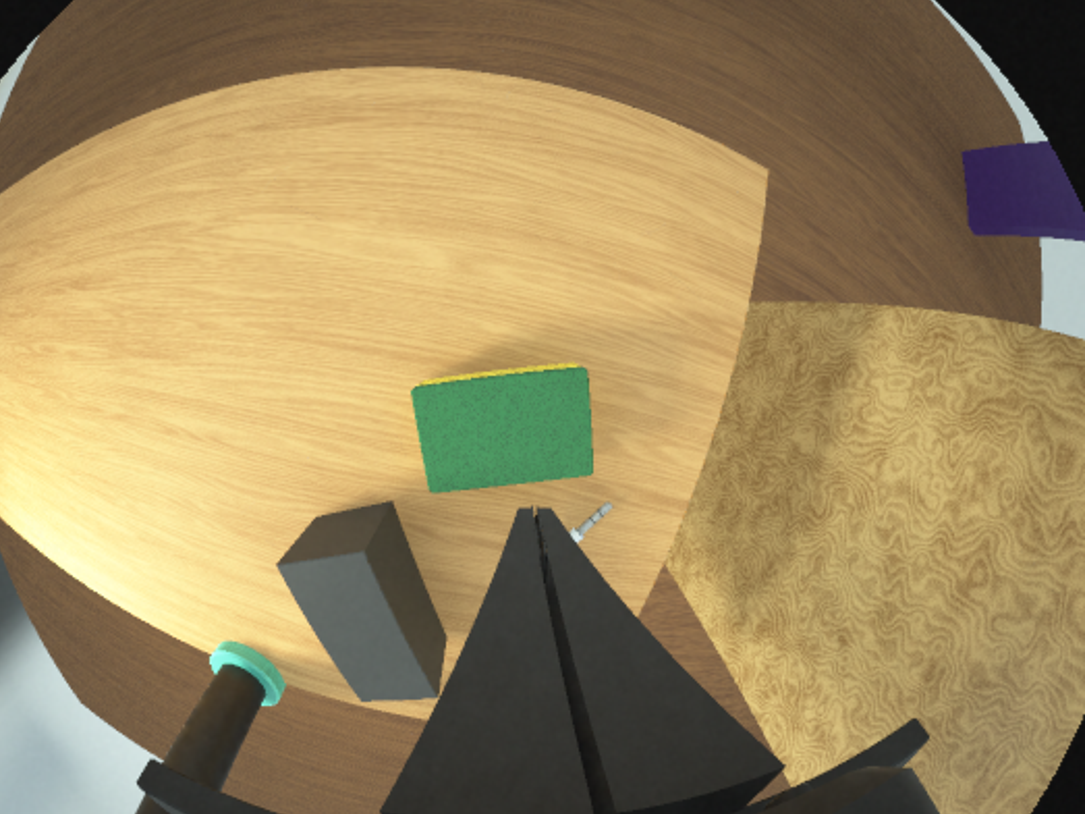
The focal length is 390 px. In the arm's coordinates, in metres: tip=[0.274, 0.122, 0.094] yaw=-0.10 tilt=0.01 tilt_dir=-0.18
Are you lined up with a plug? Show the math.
Plug: pixel (590, 522)
Going straight down, the gripper lands at: (517, 436)
Offset right in the picture ≈ 0.052 m
Offset up in the picture ≈ -0.068 m
Picture right, in the arm's axes = (cos(yaw), sin(yaw)) = (cos(-0.10), sin(-0.10)) = (0.995, -0.100)
Picture up, in the arm's axes = (-sin(yaw), cos(yaw)) = (0.100, 0.995)
Move = offset right × picture right + offset up × picture up = 0.052 × (0.995, -0.100) + (-0.068) × (0.100, 0.995) = (0.045, -0.073) m
Goal = tip + move = (0.274, 0.122) + (0.045, -0.073) = (0.319, 0.049) m
Length of the move = √(0.045² + (-0.073)²) = 0.086 m
Lined up (within 0.02 m)? 0.086 ≥ 0.02, so no
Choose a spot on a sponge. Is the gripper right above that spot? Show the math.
Sponge: pixel (505, 426)
Going straight down, the gripper lands at: (517, 436)
Offset right in the picture ≈ -0.007 m
Offset up in the picture ≈ 0.005 m
Picture right, in the arm's axes = (cos(yaw), sin(yaw)) = (cos(-0.10), sin(-0.10)) = (0.995, -0.100)
Picture up, in the arm's axes = (-sin(yaw), cos(yaw)) = (0.100, 0.995)
Move = offset right × picture right + offset up × picture up = -0.007 × (0.995, -0.100) + 0.005 × (0.100, 0.995) = (-0.006, 0.006) m
Goal = tip + move = (0.274, 0.122) + (-0.006, 0.006) = (0.268, 0.128) m
Length of the move = √((-0.006)² + 0.006²) = 0.008 m
Lined up (within 0.02 m)? 0.008 < 0.02, so yes
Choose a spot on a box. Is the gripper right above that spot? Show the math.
Box: pixel (368, 603)
Going straight down, the gripper lands at: (517, 436)
Offset right in the picture ≈ -0.087 m
Offset up in the picture ≈ -0.091 m
Picture right, in the arm's axes = (cos(yaw), sin(yaw)) = (cos(-0.10), sin(-0.10)) = (0.995, -0.100)
Picture up, in the arm's axes = (-sin(yaw), cos(yaw)) = (0.100, 0.995)
Move = offset right × picture right + offset up × picture up = -0.087 × (0.995, -0.100) + (-0.091) × (0.100, 0.995) = (-0.096, -0.082) m
Goal = tip + move = (0.274, 0.122) + (-0.096, -0.082) = (0.178, 0.040) m
Length of the move = √((-0.096)² + (-0.082)²) = 0.126 m
Lined up (within 0.02 m)? 0.126 ≥ 0.02, so no
